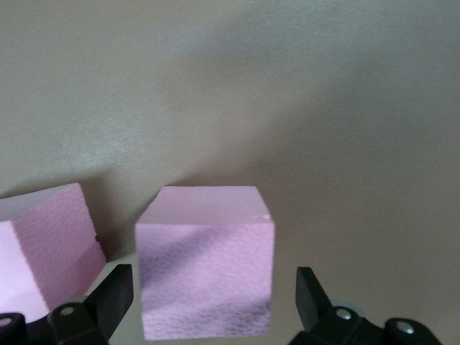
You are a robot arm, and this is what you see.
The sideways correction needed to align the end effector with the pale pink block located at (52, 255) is 8.1 cm to the left.
